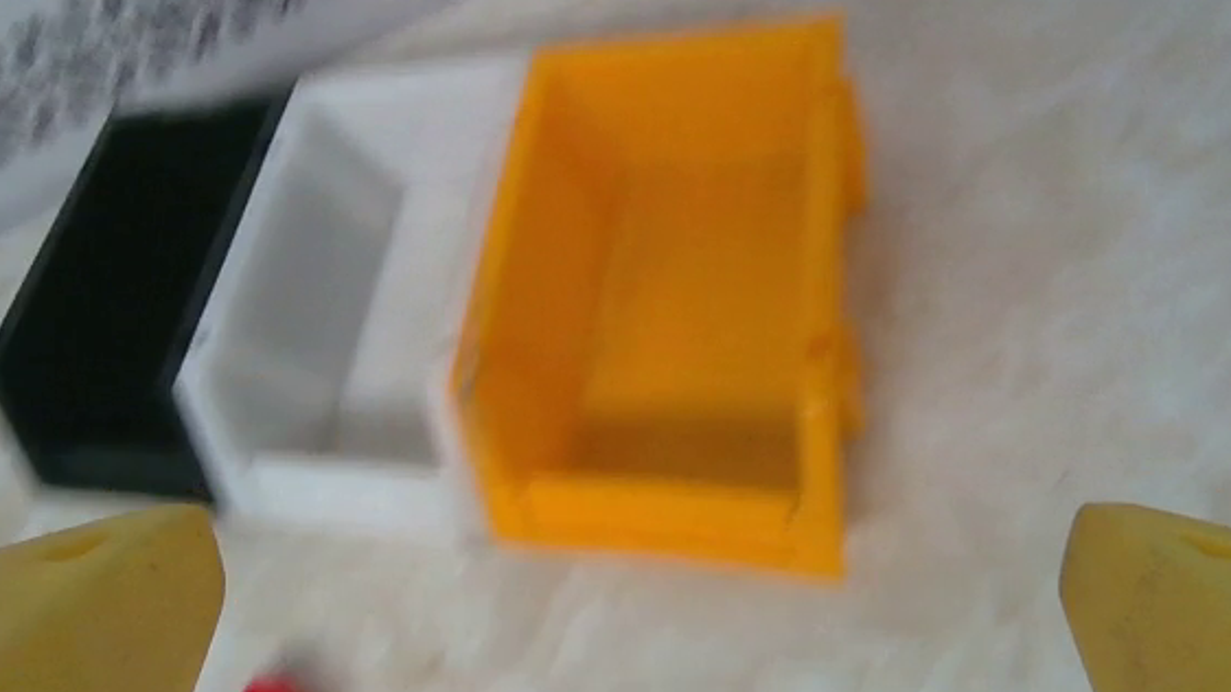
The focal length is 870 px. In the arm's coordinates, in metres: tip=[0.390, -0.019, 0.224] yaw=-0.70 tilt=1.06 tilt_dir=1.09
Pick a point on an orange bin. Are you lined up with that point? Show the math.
Orange bin: at (671, 312)
Going straight down, the gripper lands at: (898, 686)
Error right in the image ≈ -0.067 m
Error up in the image ≈ 0.137 m
Image right, in the arm's axes = (cos(yaw), sin(yaw)) = (cos(-0.70), sin(-0.70)) = (0.765, -0.644)
Image up, in the arm's axes = (-sin(yaw), cos(yaw)) = (0.644, 0.765)
Move = error right × image right + error up × image up = -0.067 × (0.765, -0.644) + 0.137 × (0.644, 0.765) = (0.037, 0.148) m
Target = tip + move = (0.390, -0.019) + (0.037, 0.148) = (0.427, 0.129) m
Distance to move = √(0.037² + 0.148²) = 0.153 m
Lined up (within 0.02 m)? 0.153 ≥ 0.02, so no
